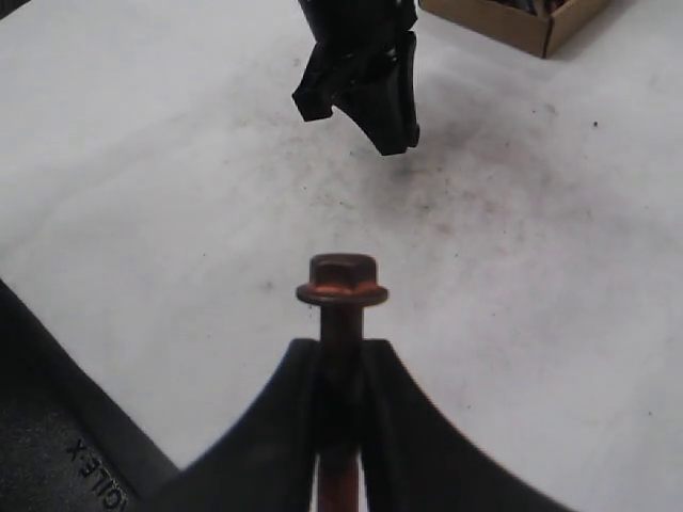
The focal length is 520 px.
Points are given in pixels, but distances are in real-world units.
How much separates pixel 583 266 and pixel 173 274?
0.975ft

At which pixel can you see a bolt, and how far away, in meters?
[342, 286], 0.111 meters

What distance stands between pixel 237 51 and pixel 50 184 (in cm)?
22.8

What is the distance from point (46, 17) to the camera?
2.217 feet

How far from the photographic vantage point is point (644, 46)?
44.9 cm

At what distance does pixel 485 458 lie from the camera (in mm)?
74

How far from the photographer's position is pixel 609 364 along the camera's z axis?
311 millimetres

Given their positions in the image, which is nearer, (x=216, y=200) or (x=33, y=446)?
(x=33, y=446)

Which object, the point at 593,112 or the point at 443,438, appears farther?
the point at 593,112

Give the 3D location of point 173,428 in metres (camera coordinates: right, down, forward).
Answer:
(-0.108, 0.125, 0.339)

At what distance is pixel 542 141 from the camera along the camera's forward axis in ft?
1.356

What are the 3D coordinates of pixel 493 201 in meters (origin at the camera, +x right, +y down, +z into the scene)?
(0.113, -0.024, 0.391)

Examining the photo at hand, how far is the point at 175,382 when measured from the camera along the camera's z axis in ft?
1.172

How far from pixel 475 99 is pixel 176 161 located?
27.2 centimetres

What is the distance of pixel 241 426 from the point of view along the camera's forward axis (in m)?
0.081

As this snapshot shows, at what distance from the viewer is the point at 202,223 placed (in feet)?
1.423

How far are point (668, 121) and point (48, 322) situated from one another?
0.497 m

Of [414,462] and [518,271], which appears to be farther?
[518,271]
